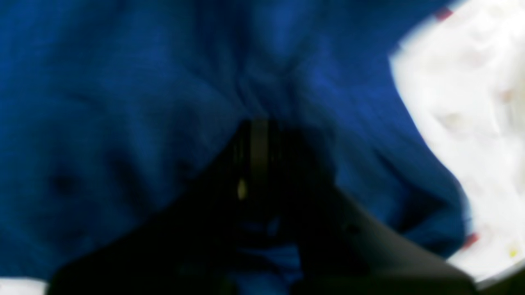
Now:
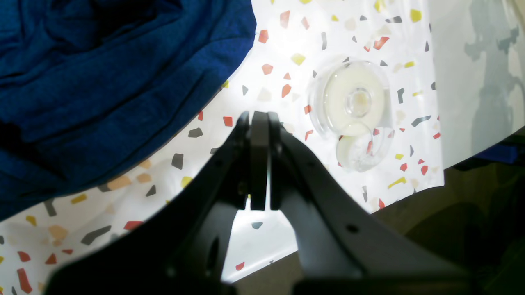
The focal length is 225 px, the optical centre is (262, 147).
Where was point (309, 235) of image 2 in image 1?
on the gripper
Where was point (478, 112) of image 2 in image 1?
out of view
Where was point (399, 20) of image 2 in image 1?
out of view
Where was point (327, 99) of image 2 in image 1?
out of view
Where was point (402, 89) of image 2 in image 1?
out of view
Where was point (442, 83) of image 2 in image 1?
out of view
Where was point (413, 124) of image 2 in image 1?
out of view
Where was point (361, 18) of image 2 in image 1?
out of view
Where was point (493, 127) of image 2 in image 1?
out of view
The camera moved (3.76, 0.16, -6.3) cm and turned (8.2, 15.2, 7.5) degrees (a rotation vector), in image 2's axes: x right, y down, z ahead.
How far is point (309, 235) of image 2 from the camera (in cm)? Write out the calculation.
Match in image 1: it moves with the camera, so can't triangulate
Depth by eye ≈ 7.2 cm
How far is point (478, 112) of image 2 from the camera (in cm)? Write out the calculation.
Match in image 1: out of view, so can't triangulate
Depth by eye ≈ 27.8 cm
